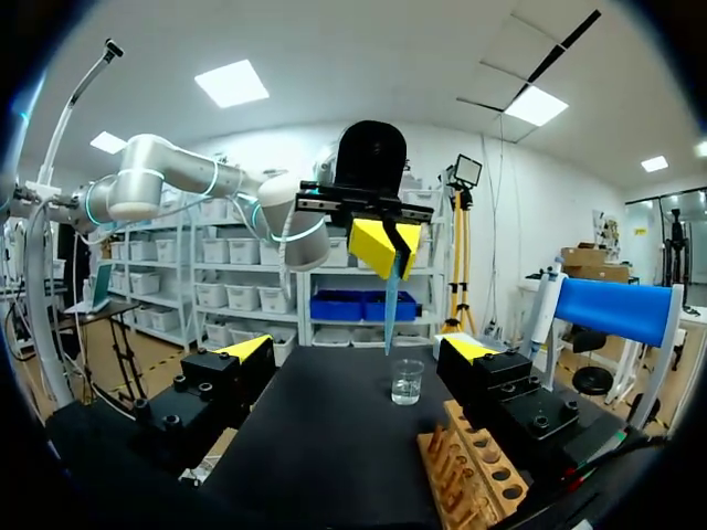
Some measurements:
Compute the depth of the surface at 502,201 in camera coordinates. [m] about 2.39m
I'd like the distance from the camera to the surface at 246,256. [m] about 1.92m
Please tell me the depth of the surface at 334,234 as seen from the camera. [m] about 2.28m
Report the depth value at the surface at 327,330. [m] about 2.13m
From where this photo was taken, how far away is the surface at 456,115? [m] about 2.09m
From the camera, how far is the surface at 515,204? [m] about 2.40m
